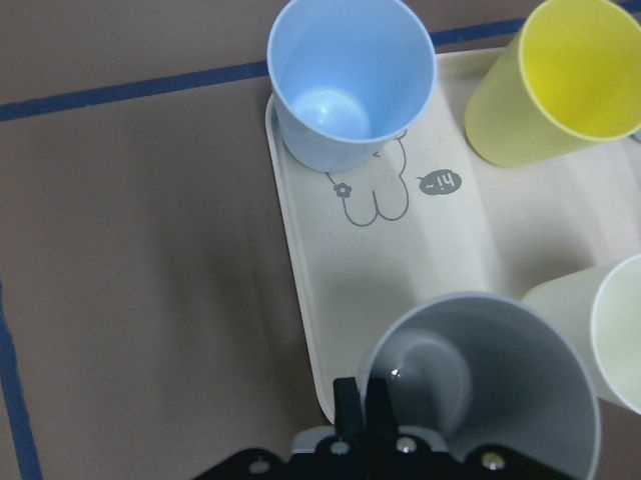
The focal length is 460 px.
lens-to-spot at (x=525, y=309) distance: 156 millimetres
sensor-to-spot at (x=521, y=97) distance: 219 millimetres
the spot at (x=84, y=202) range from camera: 259 millimetres
